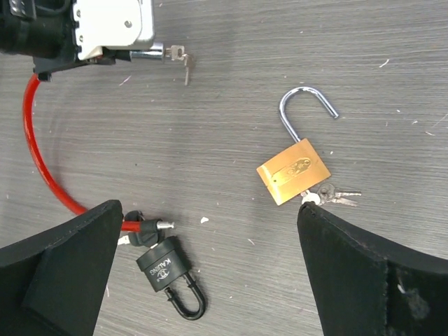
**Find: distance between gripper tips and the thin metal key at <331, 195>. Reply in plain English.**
The separation between the fingertips and the thin metal key at <331, 195> measures 22.5cm.

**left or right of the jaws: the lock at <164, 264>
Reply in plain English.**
Compared with the jaws, the lock at <164, 264> is off to the left.

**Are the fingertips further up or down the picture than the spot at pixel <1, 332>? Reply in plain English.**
The fingertips are further up in the picture.

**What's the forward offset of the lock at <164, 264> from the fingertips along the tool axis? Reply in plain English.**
Along the gripper's pointing direction, the lock at <164, 264> lies ahead of the fingertips by 6.7cm.

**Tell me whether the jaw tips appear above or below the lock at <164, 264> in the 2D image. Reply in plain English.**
The jaw tips appear above the lock at <164, 264> in the 2D image.

